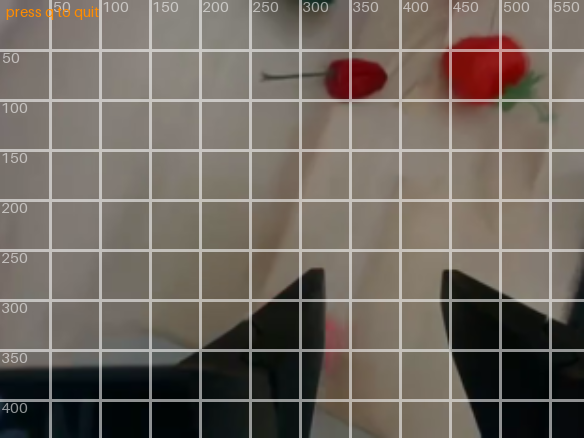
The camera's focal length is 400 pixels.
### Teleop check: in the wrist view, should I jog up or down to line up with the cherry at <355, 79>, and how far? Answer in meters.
Up by 0.055 metres

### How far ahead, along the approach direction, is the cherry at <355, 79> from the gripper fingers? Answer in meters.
0.114 metres

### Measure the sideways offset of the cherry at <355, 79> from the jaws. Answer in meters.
Left by 0.007 metres

